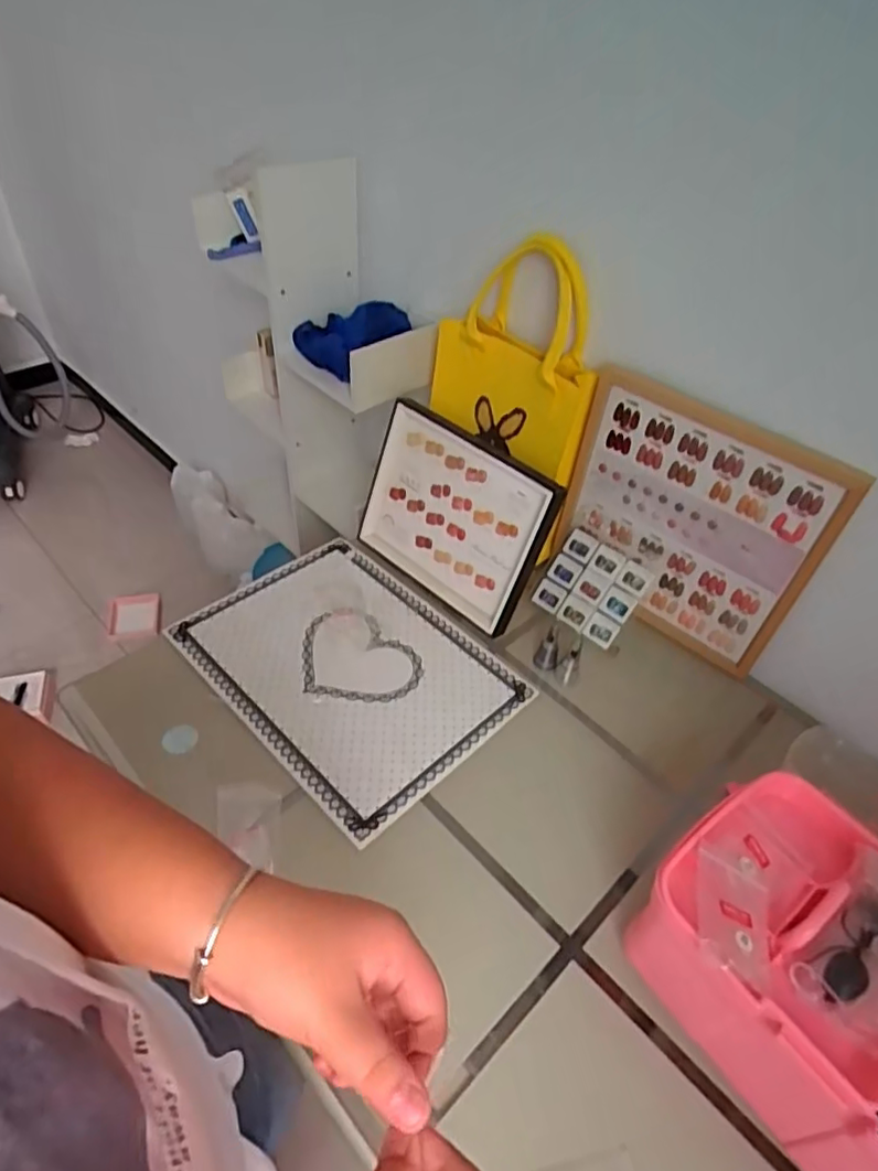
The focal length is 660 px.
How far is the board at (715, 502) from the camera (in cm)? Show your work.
Edge pixels: (598, 375), (866, 496)
Actual span ≈ 37.5 cm
Span in pixels = sqrt((866 - 598)^2 + (496 - 375)^2) = 294 px
Distance from the camera = focal length * actual span / span in pixels = 660 * 37.5 / 294 = 84.2 cm
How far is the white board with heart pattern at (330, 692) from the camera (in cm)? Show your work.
Edge pixels: (263, 576), (445, 778)
Actual span ≈ 34.8 cm
Span in pixels = sqrt((445 - 263)^2 + (778 - 576)^2) = 272 px
Distance from the camera = focal length * actual span / span in pixels = 660 * 34.8 / 272 = 84.4 cm
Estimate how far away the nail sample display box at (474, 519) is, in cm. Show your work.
Edge pixels: (374, 473), (535, 567)
Actual span ≈ 25.6 cm
Span in pixels = sqrt((535 - 374)^2 + (567 - 473)^2) = 186 px
Distance from the camera = focal length * actual span / span in pixels = 660 * 25.6 / 186 = 90.8 cm
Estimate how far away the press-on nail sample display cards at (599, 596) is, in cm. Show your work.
Edge pixels: (553, 559), (633, 611)
Actual span ≈ 13.3 cm
Span in pixels = sqrt((633 - 553)^2 + (611 - 559)^2) = 95 px
Distance from the camera = focal length * actual span / span in pixels = 660 * 13.3 / 95 = 92.4 cm
